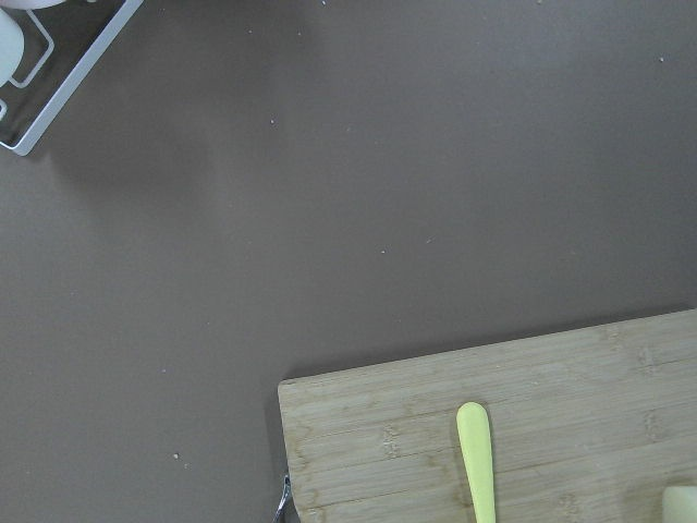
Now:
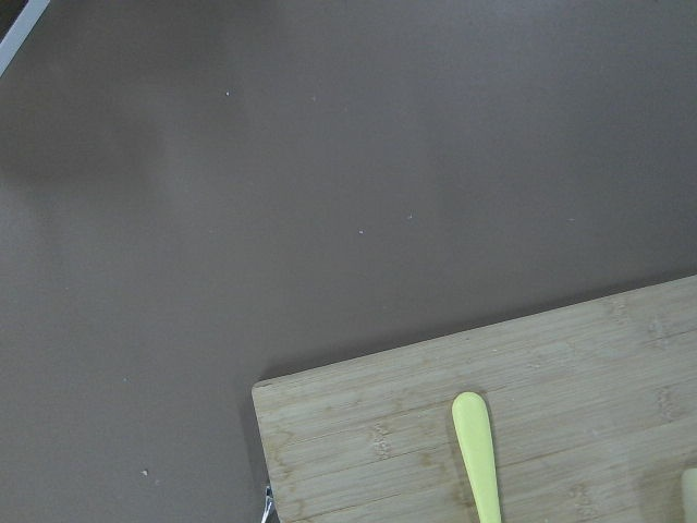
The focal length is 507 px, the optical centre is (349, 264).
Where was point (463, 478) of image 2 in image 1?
[463, 481]
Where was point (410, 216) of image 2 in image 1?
[427, 240]
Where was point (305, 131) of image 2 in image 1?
[338, 158]
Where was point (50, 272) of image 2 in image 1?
[104, 270]
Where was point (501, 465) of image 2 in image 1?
[498, 471]
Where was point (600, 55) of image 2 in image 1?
[607, 106]
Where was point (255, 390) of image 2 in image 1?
[281, 387]
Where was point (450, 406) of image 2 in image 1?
[454, 414]
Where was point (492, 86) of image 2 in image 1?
[508, 129]
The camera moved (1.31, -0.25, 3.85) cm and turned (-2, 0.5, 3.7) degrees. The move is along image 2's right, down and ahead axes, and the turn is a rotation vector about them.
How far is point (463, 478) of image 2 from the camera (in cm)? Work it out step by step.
Same point in image 1: (463, 481)
Lens distortion: small
With the camera's turn undone = (463, 481) rotated by (2, -0.5, -3.7) degrees = (470, 452)
Disparity in y = 452 - 478 = -26 px
Pixels from centre = 452 - 264 = 188 px
Depth = (focal length * move down - pixels from centre * move ahead) / disparity = (507 * (-0.25) - 188 * 3.85) / (-26) = (-126.75 - 723.8) / (-26) = -850.55 / (-26) = 32.7 cm
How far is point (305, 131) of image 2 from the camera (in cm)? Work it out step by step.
Same point in image 1: (338, 158)
Lens distortion: small
With the camera's turn undone = (338, 158) rotated by (2, -0.5, -3.7) degrees = (326, 140)
Disparity in x = 326 - 305 = 21 px
Pixels from centre = 326 - 349 = -23 px
Depth = (focal length * move right - pixels from centre * move ahead) / disparity = (507 * 1.31 - (-23) * 3.85) / 21 = (664.17 - (-88.55)) / 21 = 752.72 / 21 = 35.8 cm
